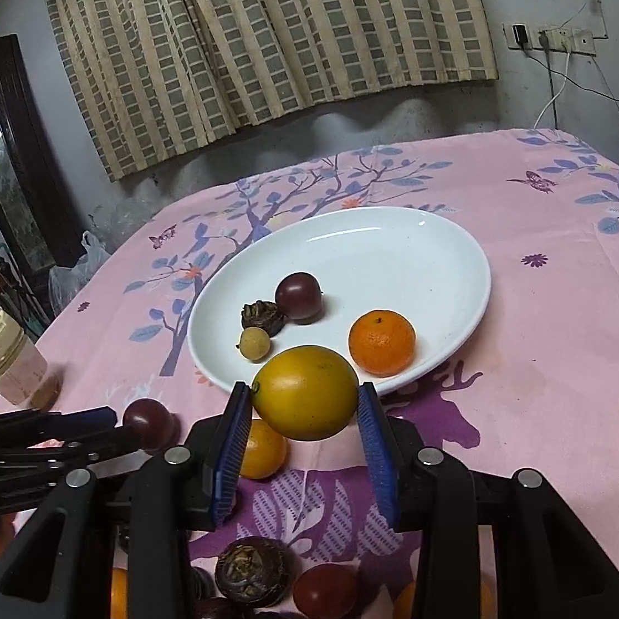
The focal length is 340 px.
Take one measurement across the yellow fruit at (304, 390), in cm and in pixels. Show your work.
Actual size ≈ 3.4 cm
Endpoints: (304, 346), (304, 440)
Size in pixels = 440 - 346 = 94 px
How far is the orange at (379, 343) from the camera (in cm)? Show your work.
Actual size ≈ 4.2 cm
Endpoints: (348, 343), (414, 343)
Size in pixels = 414 - 348 = 66 px
Distance = focal length × actual size / size in pixels = 340 × 4.2 / 66 = 21.6 cm
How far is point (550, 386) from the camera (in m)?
0.17
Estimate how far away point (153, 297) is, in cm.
42.0
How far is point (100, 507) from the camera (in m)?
0.06
